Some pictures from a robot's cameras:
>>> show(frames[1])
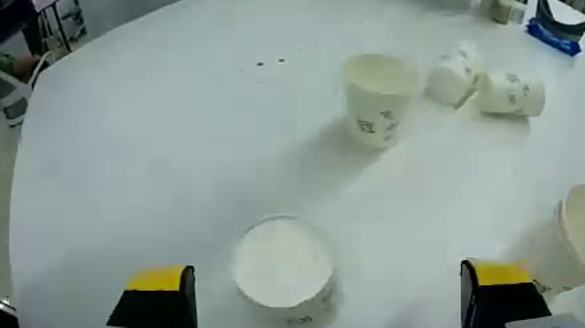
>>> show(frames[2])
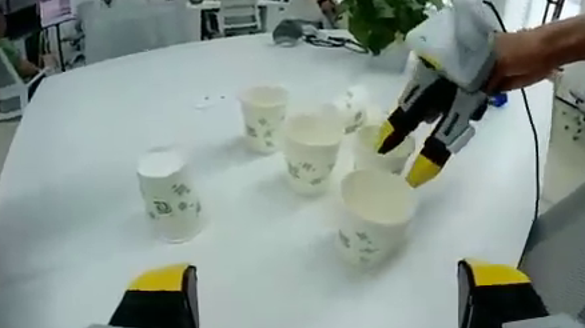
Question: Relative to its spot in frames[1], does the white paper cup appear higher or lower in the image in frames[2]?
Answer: lower

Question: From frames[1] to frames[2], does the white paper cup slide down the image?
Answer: yes

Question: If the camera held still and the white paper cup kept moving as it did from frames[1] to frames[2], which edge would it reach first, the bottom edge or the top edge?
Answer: the bottom edge

